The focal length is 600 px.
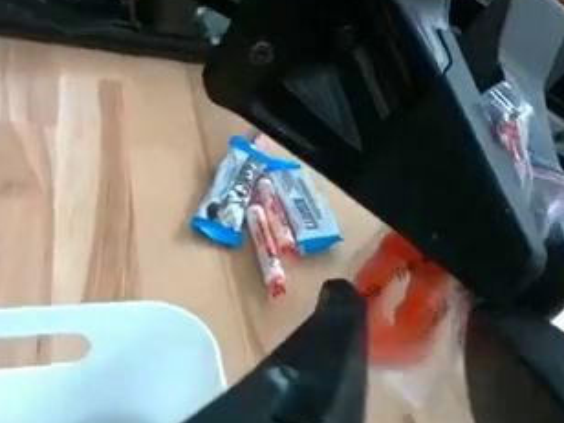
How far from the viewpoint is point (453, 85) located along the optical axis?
9.9 cm

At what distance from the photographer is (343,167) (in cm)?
11.7

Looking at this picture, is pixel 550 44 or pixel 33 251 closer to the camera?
pixel 550 44

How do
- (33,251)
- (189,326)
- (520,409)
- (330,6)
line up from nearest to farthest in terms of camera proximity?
(520,409) < (330,6) < (189,326) < (33,251)

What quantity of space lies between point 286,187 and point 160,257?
0.10m

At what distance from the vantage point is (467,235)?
0.09 meters

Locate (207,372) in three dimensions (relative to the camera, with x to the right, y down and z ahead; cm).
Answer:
(-2.6, 5.9, 22.3)

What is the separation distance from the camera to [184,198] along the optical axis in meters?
0.40

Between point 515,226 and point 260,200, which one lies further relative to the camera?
point 260,200

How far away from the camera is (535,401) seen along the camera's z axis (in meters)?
0.07

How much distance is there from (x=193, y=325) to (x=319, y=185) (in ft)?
0.80

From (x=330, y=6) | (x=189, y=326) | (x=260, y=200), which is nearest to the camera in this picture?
(x=330, y=6)

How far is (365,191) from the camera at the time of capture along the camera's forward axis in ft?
0.37

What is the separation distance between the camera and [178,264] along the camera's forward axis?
1.179 ft

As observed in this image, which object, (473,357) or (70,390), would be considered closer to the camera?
(473,357)

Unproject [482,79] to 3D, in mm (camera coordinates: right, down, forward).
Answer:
(45, -30, 128)

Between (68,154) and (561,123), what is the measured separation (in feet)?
1.05

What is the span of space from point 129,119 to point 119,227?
0.12m

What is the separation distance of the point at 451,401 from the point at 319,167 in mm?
255

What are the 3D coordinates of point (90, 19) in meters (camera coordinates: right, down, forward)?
(-0.039, -0.040, 0.131)

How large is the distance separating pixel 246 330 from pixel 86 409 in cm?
10.3

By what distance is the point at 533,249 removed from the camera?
0.09m

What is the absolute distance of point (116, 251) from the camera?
0.36 metres
